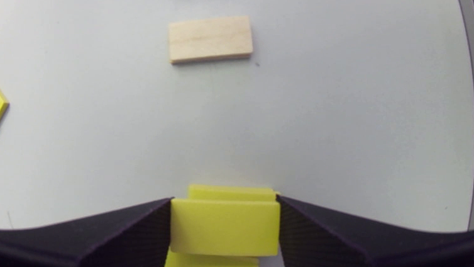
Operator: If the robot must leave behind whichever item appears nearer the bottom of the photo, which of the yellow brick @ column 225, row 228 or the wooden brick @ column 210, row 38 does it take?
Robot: the wooden brick
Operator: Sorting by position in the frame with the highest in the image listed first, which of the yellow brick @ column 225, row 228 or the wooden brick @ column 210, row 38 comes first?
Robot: the wooden brick
